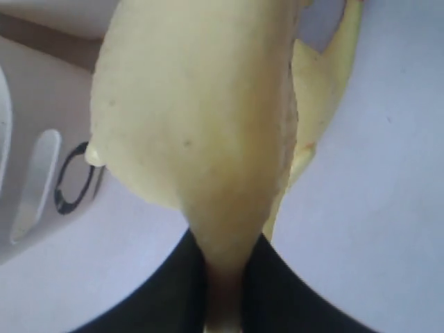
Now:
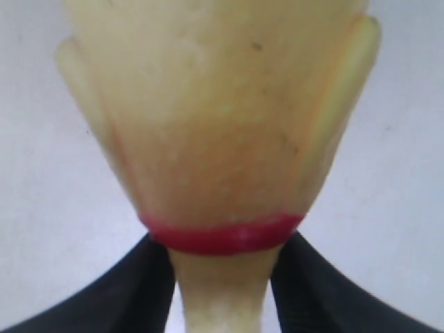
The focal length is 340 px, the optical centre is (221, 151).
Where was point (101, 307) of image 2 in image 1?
on the gripper
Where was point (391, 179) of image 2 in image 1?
[374, 237]
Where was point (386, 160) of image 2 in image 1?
[373, 226]
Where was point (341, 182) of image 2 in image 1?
[347, 228]
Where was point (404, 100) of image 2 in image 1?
[392, 199]
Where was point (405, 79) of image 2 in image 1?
[395, 189]
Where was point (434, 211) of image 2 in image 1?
[392, 264]
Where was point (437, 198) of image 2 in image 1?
[396, 257]
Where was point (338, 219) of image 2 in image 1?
[339, 247]
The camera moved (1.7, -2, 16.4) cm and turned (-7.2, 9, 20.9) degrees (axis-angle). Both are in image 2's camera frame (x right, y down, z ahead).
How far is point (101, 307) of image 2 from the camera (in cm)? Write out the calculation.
In image 1: it moves with the camera, so can't triangulate
Estimated depth ≈ 6.7 cm
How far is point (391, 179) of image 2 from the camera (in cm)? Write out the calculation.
In image 1: (374, 237)
Lens distortion: small
With the camera's turn undone = (374, 237) rotated by (7.2, -9, -20.9) degrees = (324, 144)
Shift in x = 324 - 391 = -67 px
Pixels from centre = 324 - 221 = 103 px
Depth = (focal length · move right - pixels from centre · move ahead) / shift = (340 · 1.7 - 103 · 16.4) / (-67) = (578 - 1689.2) / (-67) = -1111.2 / (-67) = 16.6 cm
